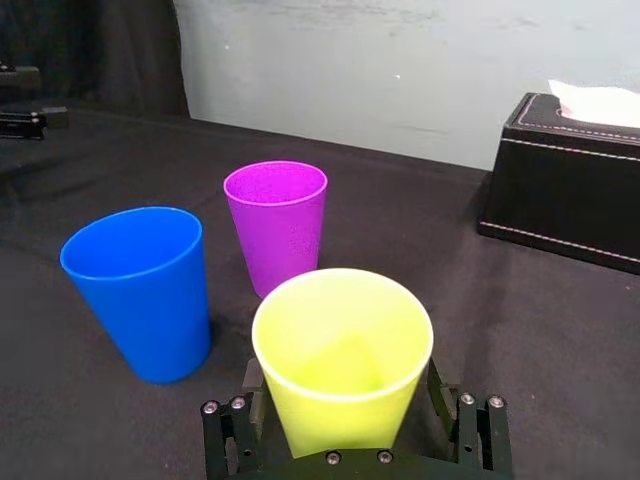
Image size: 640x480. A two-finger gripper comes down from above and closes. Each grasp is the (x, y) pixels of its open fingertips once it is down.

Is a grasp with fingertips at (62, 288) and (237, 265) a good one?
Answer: Yes

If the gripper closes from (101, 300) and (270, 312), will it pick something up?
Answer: No

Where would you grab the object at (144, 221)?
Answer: [[57, 316], [228, 262]]

